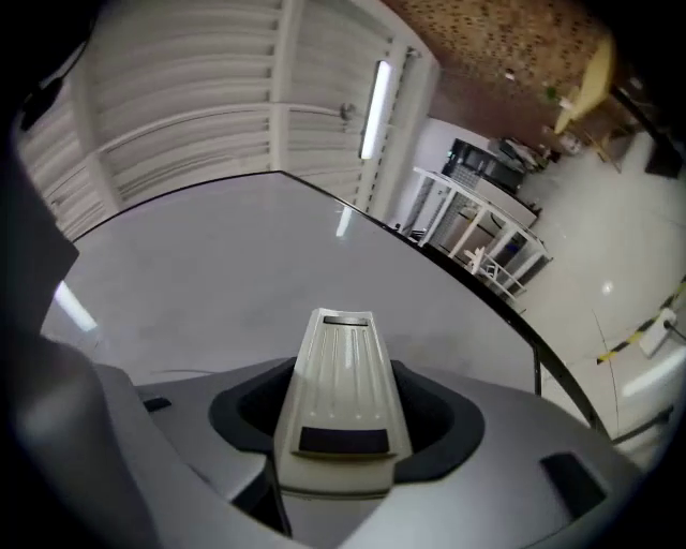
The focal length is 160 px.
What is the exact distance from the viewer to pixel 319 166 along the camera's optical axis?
2013 mm

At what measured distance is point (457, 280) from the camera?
0.27 metres

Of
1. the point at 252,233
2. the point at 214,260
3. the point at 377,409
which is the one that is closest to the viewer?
the point at 377,409

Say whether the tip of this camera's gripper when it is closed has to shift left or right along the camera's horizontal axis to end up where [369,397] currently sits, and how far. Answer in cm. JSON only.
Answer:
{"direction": "right", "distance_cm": 1.9}

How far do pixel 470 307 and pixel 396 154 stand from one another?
3.34 metres

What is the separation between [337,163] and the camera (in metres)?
2.17

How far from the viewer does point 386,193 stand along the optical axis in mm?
3104

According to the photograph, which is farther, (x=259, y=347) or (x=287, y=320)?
(x=287, y=320)

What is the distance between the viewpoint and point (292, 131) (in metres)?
1.37

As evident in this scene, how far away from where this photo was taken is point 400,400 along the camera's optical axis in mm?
69

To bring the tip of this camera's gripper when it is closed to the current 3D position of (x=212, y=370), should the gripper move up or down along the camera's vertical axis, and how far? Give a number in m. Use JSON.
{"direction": "down", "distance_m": 0.021}

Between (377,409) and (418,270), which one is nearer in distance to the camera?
(377,409)

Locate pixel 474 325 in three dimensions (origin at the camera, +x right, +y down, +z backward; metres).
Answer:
(0.190, 0.071, -0.195)

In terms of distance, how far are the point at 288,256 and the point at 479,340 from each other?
0.29 metres

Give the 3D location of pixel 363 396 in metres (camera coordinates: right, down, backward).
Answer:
(0.009, 0.058, -0.068)

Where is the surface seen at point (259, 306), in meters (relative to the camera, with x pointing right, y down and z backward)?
(-0.086, 0.030, -0.152)

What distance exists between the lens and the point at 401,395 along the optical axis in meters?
0.07

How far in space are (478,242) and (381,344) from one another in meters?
3.94

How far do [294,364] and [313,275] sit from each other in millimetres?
126

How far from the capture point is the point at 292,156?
1.61m

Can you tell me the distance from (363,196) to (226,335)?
136.54 inches

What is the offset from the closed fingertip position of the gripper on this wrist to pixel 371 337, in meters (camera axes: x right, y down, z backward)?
(0.024, -0.014, 0.006)

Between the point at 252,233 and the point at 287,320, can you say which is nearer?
the point at 287,320

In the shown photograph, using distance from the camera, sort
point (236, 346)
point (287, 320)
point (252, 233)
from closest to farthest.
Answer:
1. point (236, 346)
2. point (287, 320)
3. point (252, 233)

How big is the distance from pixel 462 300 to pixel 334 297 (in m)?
0.21

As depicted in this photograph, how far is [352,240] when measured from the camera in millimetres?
275

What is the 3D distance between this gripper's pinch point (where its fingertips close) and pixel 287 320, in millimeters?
65
